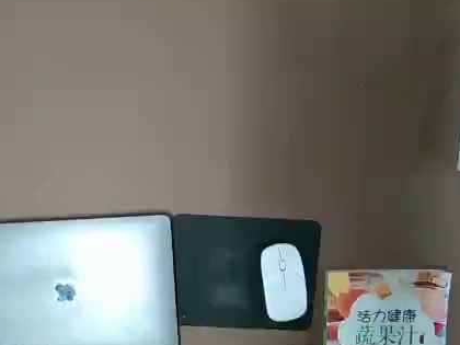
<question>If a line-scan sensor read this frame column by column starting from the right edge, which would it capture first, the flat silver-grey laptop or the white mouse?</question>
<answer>the white mouse</answer>
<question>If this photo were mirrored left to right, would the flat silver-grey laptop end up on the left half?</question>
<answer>no</answer>
